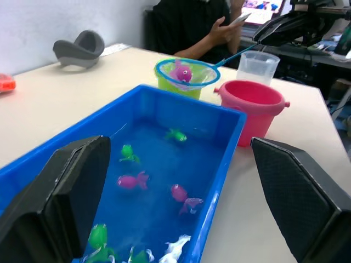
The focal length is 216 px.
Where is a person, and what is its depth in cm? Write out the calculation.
Position in the image: (203, 27)
Edge pixels: (144, 32), (240, 32)
Size in the image = 240 - 144 = 96 px
Real size ≈ 44.5 cm
Distance from the camera = focal length × real size / size in the image = 216 × 44.5 / 96 = 100.1 cm
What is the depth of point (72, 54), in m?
0.563
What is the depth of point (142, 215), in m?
0.221
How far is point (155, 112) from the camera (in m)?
0.366
